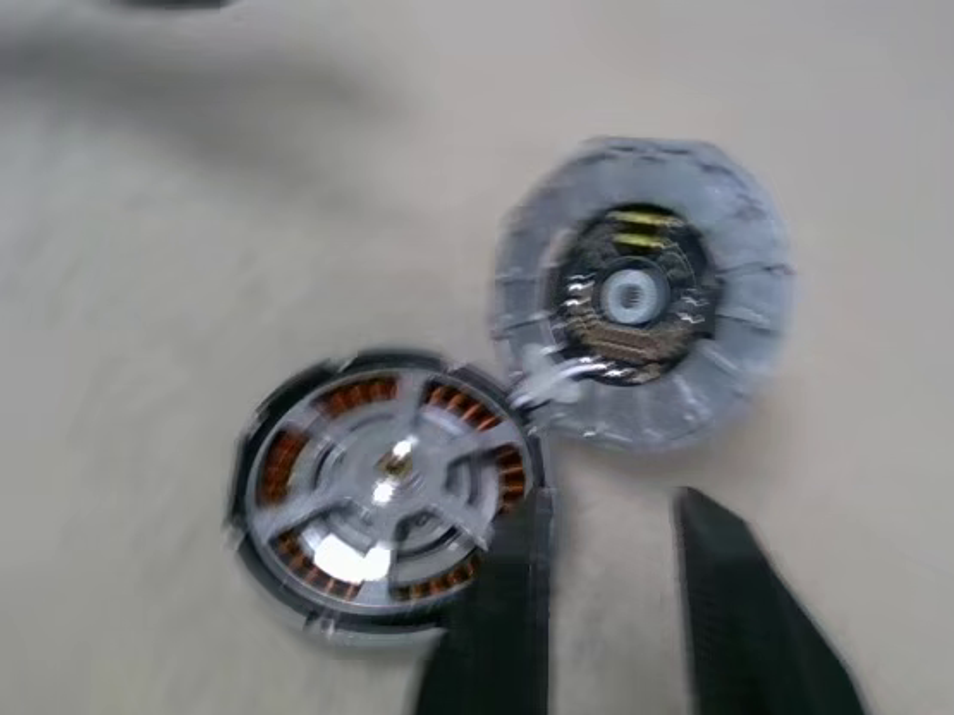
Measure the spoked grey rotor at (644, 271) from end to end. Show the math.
True size ≈ 7.3 cm
Edges: (635, 449), (651, 142)
Size in pixels = √((651 - 635)² + (449 - 142)²) = 307 px
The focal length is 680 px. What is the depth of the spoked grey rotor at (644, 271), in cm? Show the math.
Distance from the camera = focal length × true size / size in pixels = 680 × 7.3 / 307 = 16.2 cm
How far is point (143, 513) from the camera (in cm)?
15.8
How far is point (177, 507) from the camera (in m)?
0.160
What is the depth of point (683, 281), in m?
0.161
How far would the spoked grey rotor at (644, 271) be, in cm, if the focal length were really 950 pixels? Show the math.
Distance from the camera = focal length × true size / size in pixels = 950 × 7.3 / 307 = 22.6 cm
